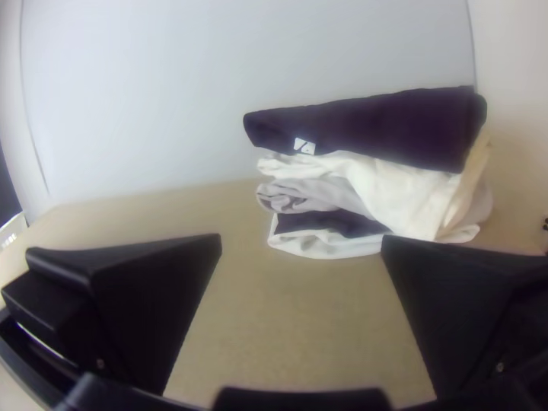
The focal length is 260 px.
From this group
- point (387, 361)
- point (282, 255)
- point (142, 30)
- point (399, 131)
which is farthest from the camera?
point (142, 30)

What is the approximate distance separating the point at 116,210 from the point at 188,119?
1.086 feet

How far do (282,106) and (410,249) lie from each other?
64.6 cm

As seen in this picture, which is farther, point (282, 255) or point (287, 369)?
point (282, 255)

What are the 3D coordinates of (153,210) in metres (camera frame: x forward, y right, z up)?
(0.528, -0.263, -0.016)

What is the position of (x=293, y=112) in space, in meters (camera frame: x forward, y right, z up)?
(0.330, 0.024, 0.123)

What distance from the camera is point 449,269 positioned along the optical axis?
0.196ft

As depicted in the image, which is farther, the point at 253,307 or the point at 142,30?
the point at 142,30

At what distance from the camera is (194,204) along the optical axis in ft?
1.692

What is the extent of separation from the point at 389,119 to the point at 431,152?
0.064 metres

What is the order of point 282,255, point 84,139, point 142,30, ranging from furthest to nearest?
point 84,139 > point 142,30 > point 282,255

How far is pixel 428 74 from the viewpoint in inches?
22.17

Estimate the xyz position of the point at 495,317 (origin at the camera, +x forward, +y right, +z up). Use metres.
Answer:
(0.040, 0.049, -0.028)

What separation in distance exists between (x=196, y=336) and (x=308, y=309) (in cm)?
11.5

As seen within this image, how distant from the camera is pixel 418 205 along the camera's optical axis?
0.213m

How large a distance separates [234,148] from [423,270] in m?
0.710

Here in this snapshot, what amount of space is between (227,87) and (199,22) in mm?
214

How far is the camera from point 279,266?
306 millimetres

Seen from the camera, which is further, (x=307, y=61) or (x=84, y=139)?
(x=84, y=139)

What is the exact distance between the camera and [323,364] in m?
0.182

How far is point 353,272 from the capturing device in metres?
0.269

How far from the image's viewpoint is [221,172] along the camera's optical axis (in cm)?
77.9

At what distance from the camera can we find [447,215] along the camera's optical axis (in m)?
0.204
